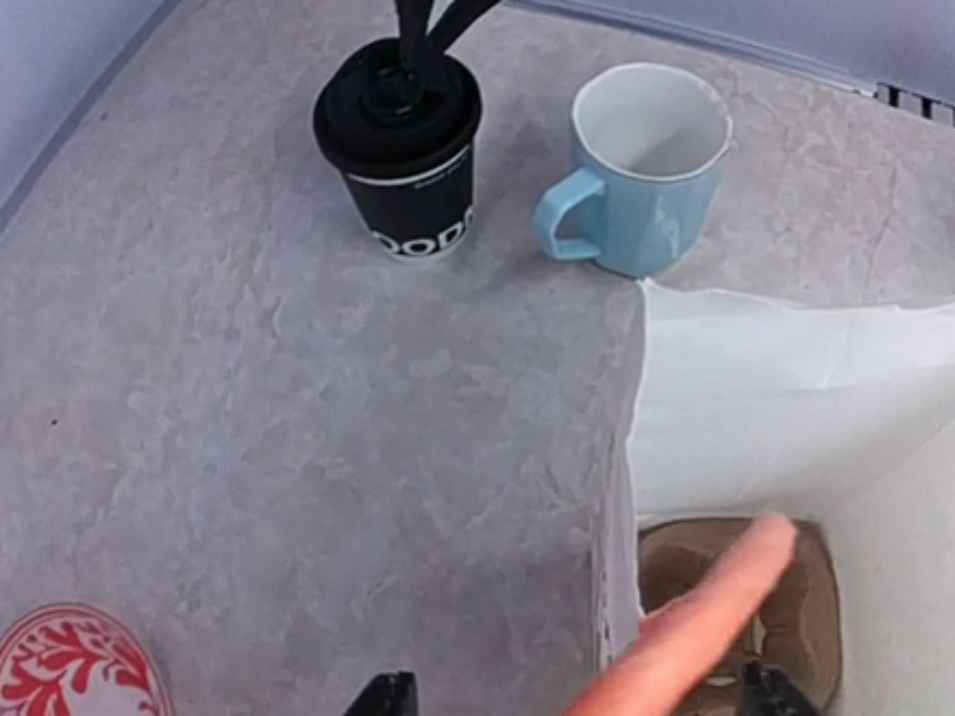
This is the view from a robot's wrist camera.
- Would the fingers be to the left of the red-patterned white disc in this picture?
- no
- If only the light-blue mug can move, must it move right to line up with the gripper?
- no
- So if the arm pushes the gripper 6 inches forward, do the fingertips end up past the light-blue mug or not?
- no
- Toward the red-patterned white disc, does the light-blue mug need to move up or down in the image?
- down
